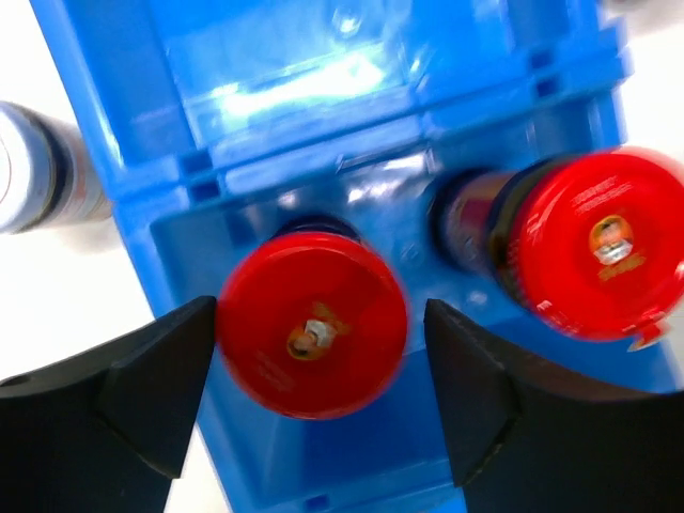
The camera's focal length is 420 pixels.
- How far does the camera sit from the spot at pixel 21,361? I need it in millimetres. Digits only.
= 280
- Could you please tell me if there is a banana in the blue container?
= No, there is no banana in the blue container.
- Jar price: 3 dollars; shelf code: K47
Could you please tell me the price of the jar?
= The jar costs 3 dollars.
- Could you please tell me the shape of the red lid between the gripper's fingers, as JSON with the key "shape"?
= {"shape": "round"}
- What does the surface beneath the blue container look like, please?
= The blue container is on a plain white surface.
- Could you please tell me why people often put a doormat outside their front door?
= People use a doormat so that shoes can be wiped clean before going inside.
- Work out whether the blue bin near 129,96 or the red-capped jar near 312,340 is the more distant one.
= blue bin
